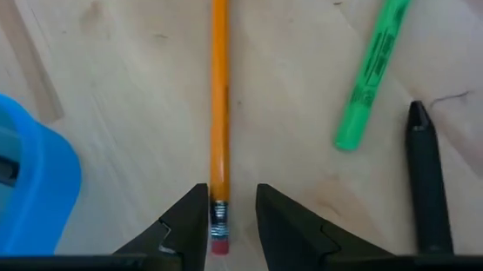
Q: How far off is the orange pencil at <220, 38> from the hand's fingertips in cm?
A: 7 centimeters
Q: how far left-right is the black pen at <422, 141> relative to the hand
(in cm)
A: right 7 centimeters
